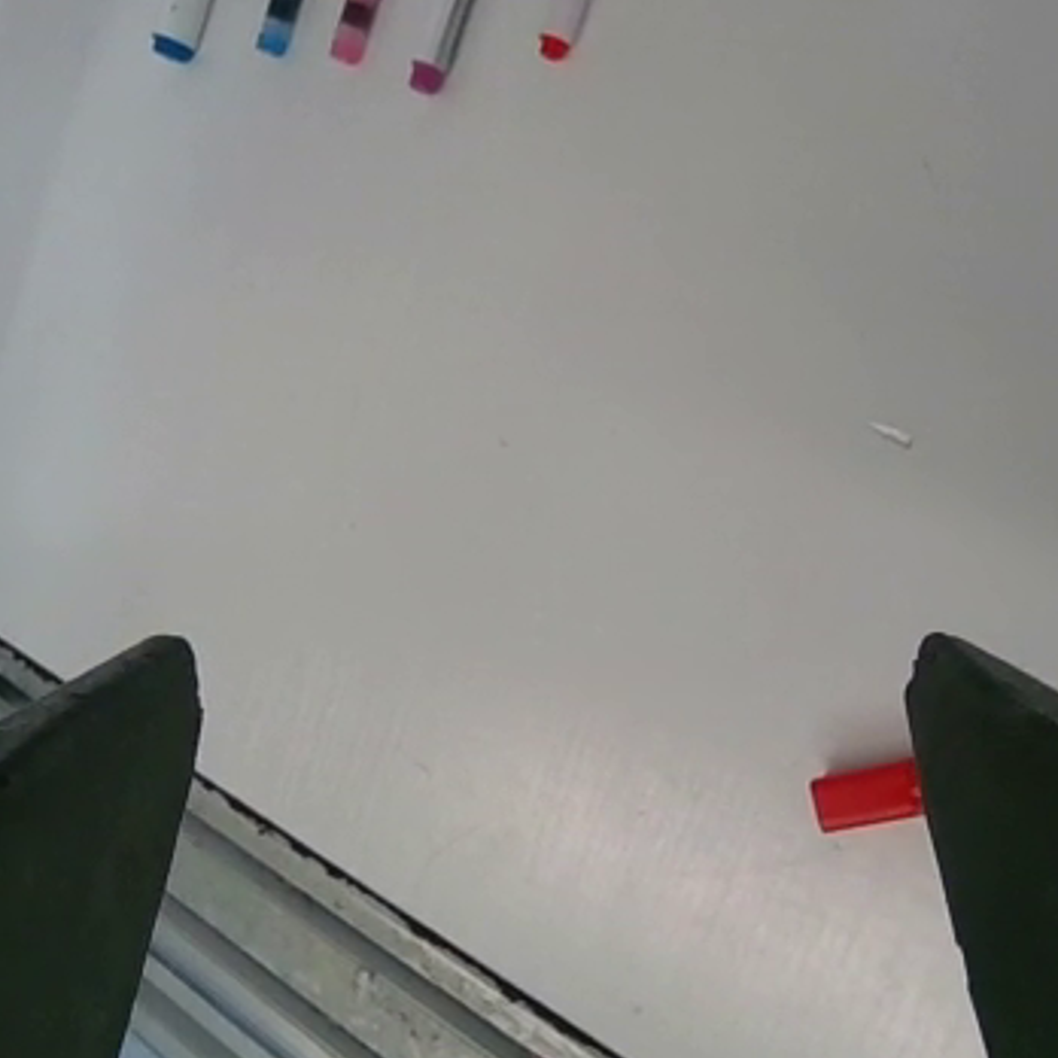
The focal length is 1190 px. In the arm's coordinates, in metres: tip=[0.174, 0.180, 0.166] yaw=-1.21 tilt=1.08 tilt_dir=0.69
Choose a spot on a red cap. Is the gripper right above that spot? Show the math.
Red cap: pixel (877, 795)
Where the gripper would land: (901, 632)
Error right in the image ≈ -0.004 m
Error up in the image ≈ -0.038 m
Image right, in the arm's axes = (cos(yaw), sin(yaw)) = (cos(-1.21), sin(-1.21)) = (0.353, -0.936)
Image up, in the arm's axes = (-sin(yaw), cos(yaw)) = (0.936, 0.353)
Move = error right × image right + error up × image up = -0.004 × (0.353, -0.936) + (-0.038) × (0.936, 0.353) = (-0.037, -0.010) m
Goal = tip + move = (0.174, 0.180) + (-0.037, -0.010) = (0.137, 0.170) m
Length of the move = √((-0.037)² + (-0.010)²) = 0.038 m
Lined up (within 0.02 m)? 0.038 ≥ 0.02, so no
